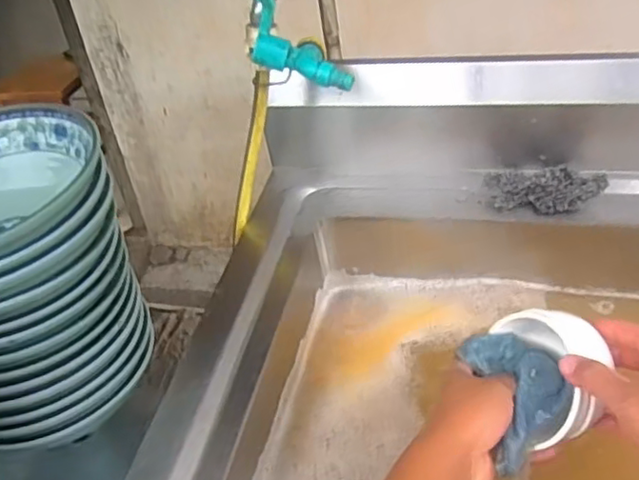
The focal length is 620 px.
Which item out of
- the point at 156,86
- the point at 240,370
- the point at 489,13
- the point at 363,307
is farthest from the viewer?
the point at 156,86

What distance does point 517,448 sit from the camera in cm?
48.5

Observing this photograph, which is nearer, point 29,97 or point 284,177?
point 284,177

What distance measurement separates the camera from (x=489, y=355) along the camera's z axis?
20.71 inches

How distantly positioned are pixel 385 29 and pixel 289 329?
2.977 feet

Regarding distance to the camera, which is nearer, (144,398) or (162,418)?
(162,418)

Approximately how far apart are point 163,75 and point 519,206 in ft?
3.542

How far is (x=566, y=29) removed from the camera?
119.4 cm

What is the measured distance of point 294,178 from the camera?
76.1 centimetres

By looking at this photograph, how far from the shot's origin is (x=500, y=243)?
2.652 ft

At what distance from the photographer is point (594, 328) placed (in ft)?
1.668

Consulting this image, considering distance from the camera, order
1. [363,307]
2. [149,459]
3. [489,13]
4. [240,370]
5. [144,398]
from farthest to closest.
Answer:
[489,13] → [363,307] → [144,398] → [240,370] → [149,459]

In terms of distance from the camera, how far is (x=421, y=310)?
2.256ft

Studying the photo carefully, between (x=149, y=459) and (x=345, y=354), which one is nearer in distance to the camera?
(x=149, y=459)

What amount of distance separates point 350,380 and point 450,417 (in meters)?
0.201

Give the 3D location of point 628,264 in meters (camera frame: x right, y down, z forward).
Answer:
(0.378, 0.030, 0.733)

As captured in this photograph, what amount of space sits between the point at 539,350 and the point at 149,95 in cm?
123.5

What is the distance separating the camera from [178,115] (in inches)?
60.12

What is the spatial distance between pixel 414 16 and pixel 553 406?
100.4 centimetres

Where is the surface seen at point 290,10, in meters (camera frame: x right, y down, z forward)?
(-0.050, -0.415, 1.120)

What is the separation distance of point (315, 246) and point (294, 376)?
0.142 metres

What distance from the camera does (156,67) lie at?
147.3cm

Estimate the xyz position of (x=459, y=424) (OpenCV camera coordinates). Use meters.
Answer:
(0.102, 0.134, 0.446)
